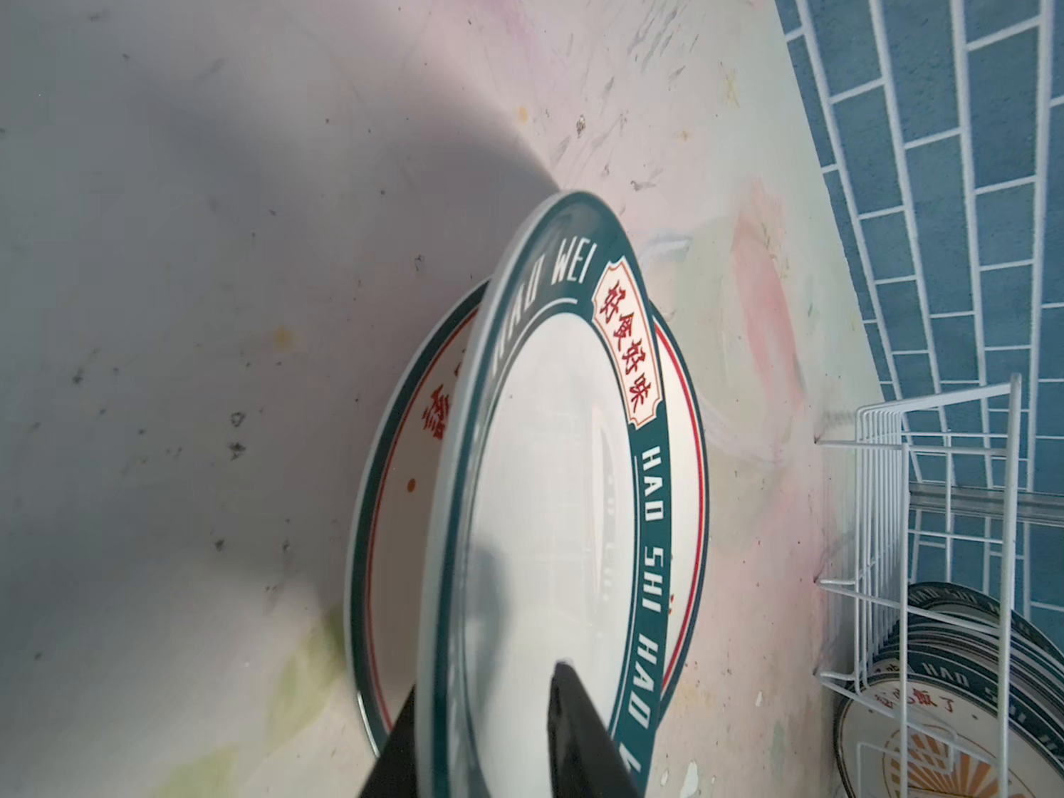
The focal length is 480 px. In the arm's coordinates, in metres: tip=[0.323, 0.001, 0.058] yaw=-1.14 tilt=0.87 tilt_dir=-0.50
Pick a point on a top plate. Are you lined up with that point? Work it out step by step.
Top plate: pixel (538, 507)
Where the gripper would land, going straight down: (364, 614)
Error right in the picture ≈ 0.045 m
Error up in the picture ≈ 0.023 m
Picture right, in the arm's axes = (cos(yaw), sin(yaw)) = (cos(-1.14), sin(-1.14)) = (0.418, -0.909)
Picture up, in the arm's axes = (-sin(yaw), cos(yaw)) = (0.909, 0.418)
Move = error right × picture right + error up × picture up = 0.045 × (0.418, -0.909) + 0.023 × (0.909, 0.418) = (0.040, -0.031) m
Target = tip + move = (0.323, 0.001) + (0.040, -0.031) = (0.363, -0.030) m
Length of the move = √(0.040² + (-0.031)²) = 0.051 m
Lined up (within 0.02 m)? 0.051 ≥ 0.02, so no
